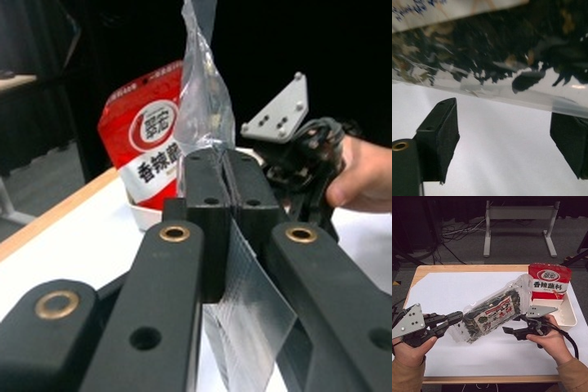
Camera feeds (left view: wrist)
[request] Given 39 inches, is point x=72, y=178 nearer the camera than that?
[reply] No
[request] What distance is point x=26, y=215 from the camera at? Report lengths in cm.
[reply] About 192.3 centimetres
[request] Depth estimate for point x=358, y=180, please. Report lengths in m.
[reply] About 0.297 metres
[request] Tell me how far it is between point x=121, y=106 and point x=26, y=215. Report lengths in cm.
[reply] About 171.6 centimetres
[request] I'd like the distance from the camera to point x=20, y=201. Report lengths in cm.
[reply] About 206.3 centimetres
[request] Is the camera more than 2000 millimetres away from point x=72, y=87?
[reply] No
